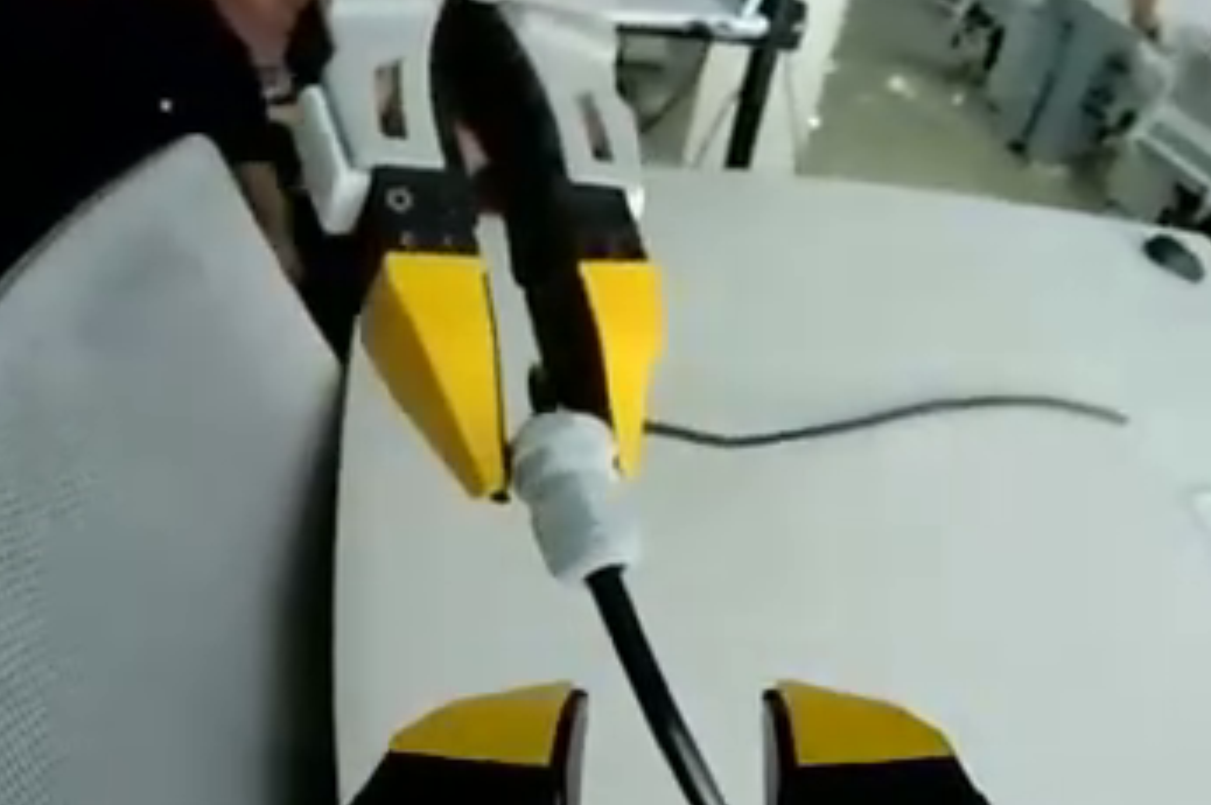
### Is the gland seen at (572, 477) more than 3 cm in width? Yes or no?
no

